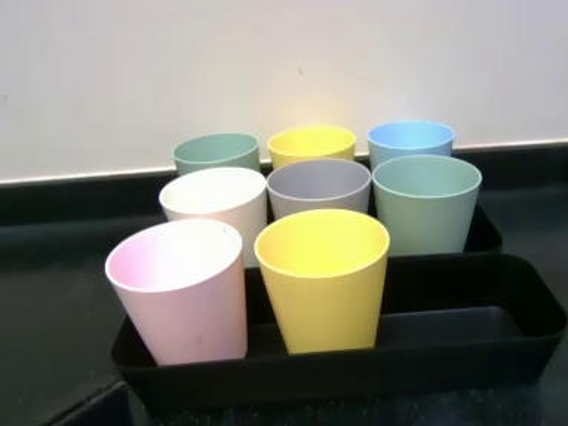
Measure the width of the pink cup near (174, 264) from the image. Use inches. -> About 2.5 inches
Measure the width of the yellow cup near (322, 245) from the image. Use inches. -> About 2.4 inches
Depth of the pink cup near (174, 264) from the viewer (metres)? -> About 0.286 metres
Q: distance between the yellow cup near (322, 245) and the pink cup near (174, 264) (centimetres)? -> About 9.0 centimetres
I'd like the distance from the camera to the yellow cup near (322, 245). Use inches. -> About 11.8 inches
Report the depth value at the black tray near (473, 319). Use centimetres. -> About 32.8 centimetres
